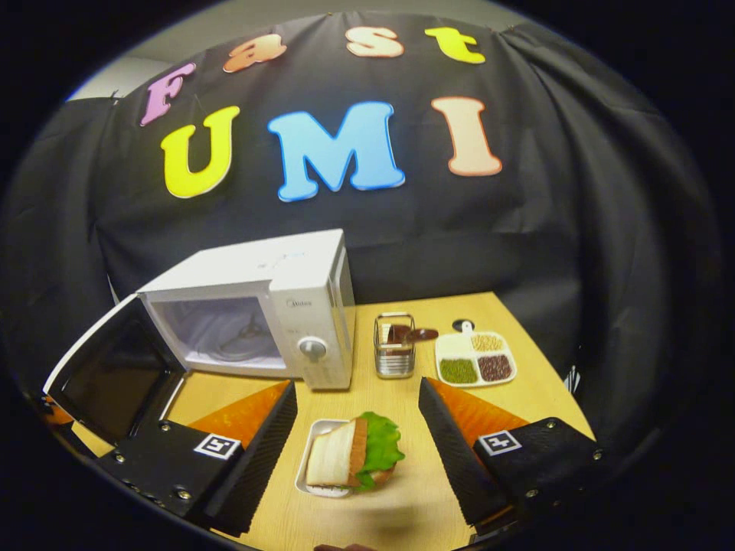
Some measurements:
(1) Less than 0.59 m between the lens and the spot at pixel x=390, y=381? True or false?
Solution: true
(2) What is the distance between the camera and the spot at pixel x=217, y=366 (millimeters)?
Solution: Maybe 434 mm.
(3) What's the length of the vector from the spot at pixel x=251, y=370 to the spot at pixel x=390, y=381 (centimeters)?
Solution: Roughly 28 cm.
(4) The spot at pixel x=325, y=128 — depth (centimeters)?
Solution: The camera is 53 cm from the spot at pixel x=325, y=128.
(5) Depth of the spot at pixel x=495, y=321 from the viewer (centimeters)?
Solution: Around 55 cm.
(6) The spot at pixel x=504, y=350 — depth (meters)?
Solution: Its depth is about 0.42 m.
